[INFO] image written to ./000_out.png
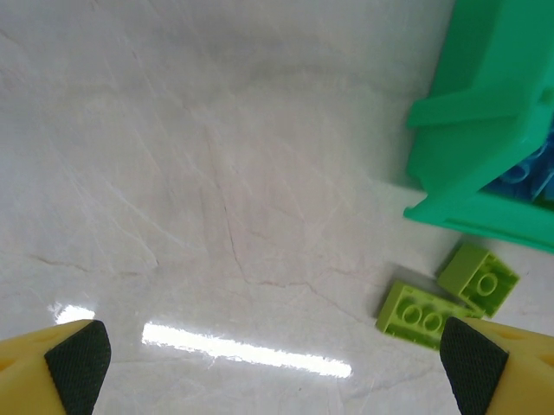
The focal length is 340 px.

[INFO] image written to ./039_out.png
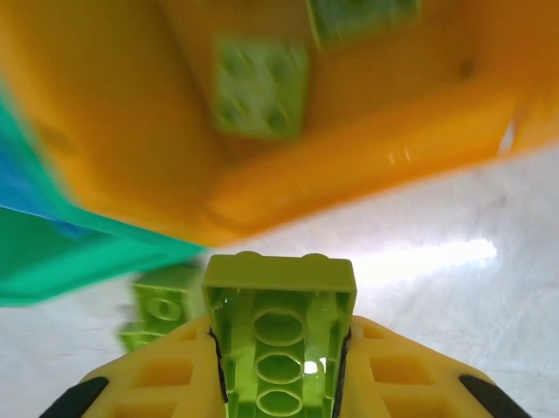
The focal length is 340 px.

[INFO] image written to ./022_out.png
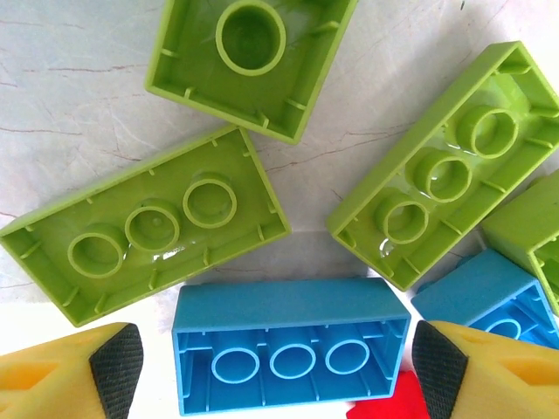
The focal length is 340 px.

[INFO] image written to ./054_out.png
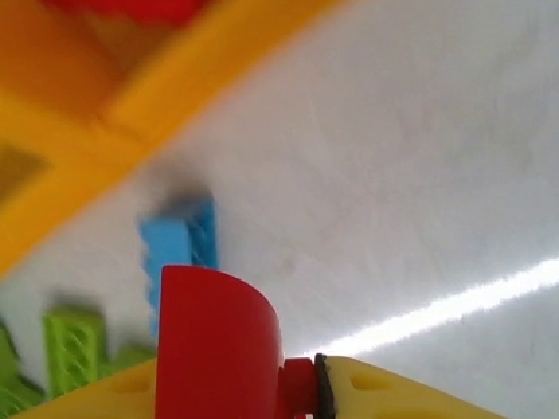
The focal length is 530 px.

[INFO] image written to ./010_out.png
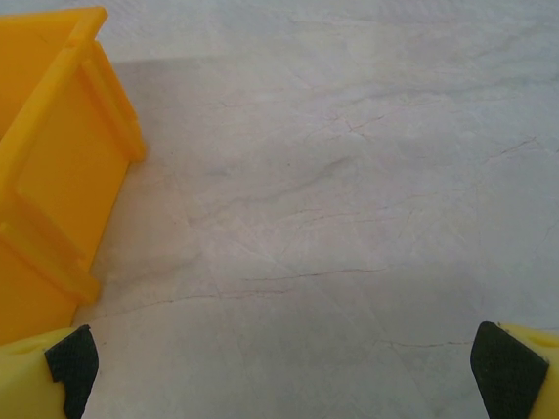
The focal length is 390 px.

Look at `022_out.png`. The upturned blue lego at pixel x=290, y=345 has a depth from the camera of 9.2 cm.
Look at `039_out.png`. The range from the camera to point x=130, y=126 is 9.6 cm.
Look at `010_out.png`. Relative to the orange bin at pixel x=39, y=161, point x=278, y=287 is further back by 3.2 cm.
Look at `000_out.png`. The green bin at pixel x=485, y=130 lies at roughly 13.9 cm from the camera.
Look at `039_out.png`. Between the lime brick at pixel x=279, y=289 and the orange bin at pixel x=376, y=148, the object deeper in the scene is the orange bin.
